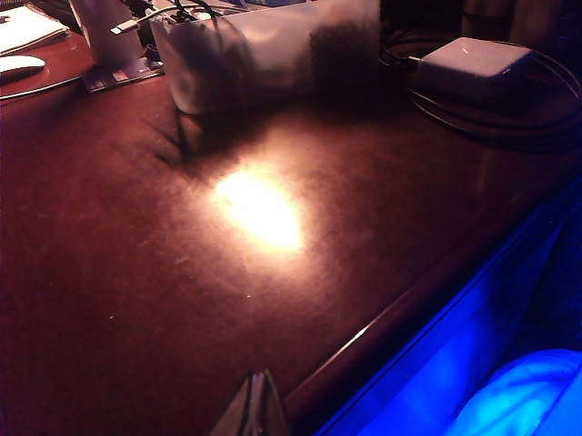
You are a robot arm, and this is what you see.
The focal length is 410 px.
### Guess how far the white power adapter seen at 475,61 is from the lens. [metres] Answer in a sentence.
Relative to the camera, the white power adapter seen at 475,61 sits at a depth of 0.380 m.

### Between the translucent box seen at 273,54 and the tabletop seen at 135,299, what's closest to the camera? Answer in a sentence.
Looking at the translucent box seen at 273,54 and the tabletop seen at 135,299, what sits nearer the lens is the tabletop.

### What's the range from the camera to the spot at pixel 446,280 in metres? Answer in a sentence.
The z-distance from the camera to the spot at pixel 446,280 is 0.228 m.

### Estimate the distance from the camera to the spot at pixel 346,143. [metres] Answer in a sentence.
Measured from the camera, the spot at pixel 346,143 is 0.346 m away.

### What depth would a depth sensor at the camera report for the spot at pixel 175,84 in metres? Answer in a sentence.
The spot at pixel 175,84 appears at a camera distance of 0.407 m.

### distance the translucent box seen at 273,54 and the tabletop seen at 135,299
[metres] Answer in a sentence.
A string stretched from the translucent box seen at 273,54 to the tabletop seen at 135,299 would measure 0.265 m.

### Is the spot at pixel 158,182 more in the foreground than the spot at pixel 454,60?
Yes.

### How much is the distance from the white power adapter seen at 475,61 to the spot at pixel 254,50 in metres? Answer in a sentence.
From the white power adapter seen at 475,61 to the spot at pixel 254,50 it is 0.203 m.

